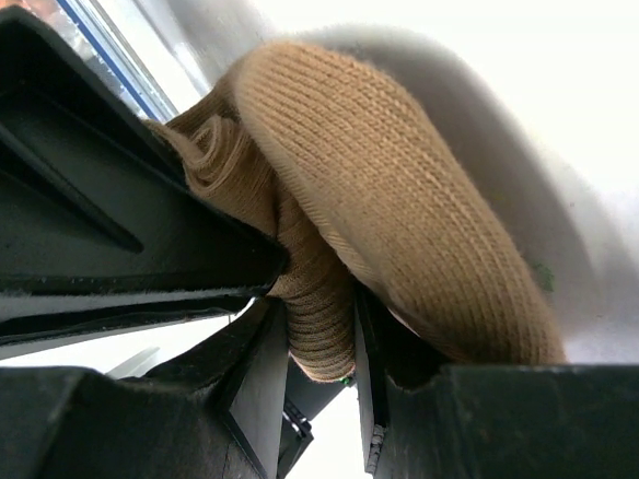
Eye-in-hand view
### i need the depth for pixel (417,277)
3 in

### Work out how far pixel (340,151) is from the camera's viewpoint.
3 in

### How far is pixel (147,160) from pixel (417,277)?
3 in

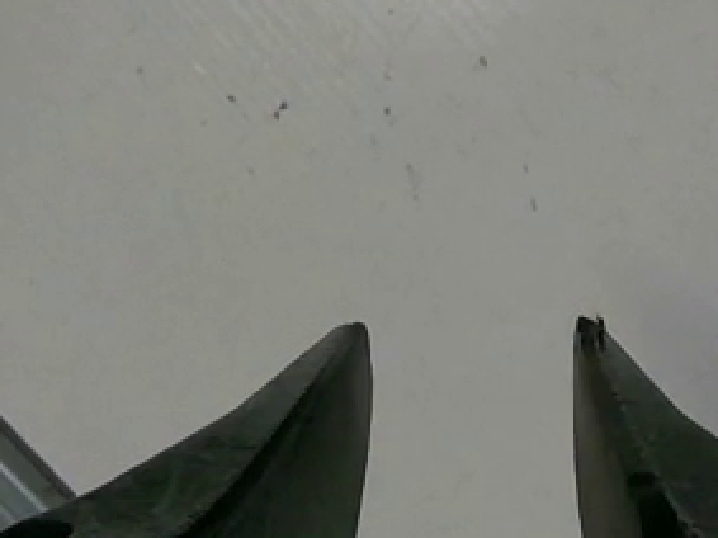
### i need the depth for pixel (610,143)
10 in

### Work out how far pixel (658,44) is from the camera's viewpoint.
9 in

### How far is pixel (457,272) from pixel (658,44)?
3 in

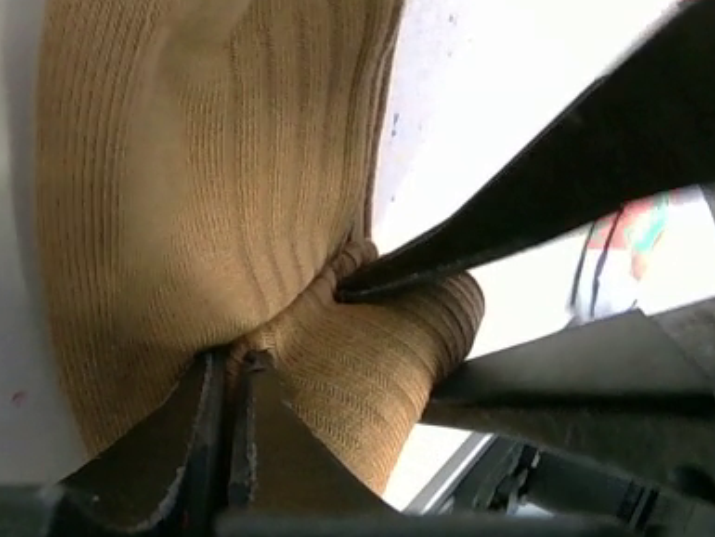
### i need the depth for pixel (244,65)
5 in

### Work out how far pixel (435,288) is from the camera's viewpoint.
6 in

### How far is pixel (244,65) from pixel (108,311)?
2 in

